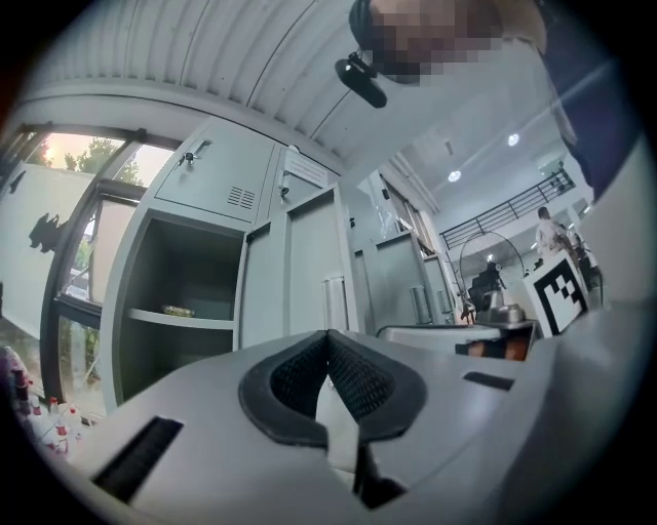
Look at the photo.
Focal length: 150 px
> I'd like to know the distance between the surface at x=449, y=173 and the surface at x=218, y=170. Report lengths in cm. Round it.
approximately 632 centimeters
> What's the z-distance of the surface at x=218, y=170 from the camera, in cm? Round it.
approximately 35 centimeters
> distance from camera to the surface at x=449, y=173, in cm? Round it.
approximately 405 centimeters
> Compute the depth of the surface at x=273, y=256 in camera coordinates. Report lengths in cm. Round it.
approximately 27 centimeters
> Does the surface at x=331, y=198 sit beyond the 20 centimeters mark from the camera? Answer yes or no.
yes
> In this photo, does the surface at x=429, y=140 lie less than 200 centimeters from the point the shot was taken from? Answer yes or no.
no
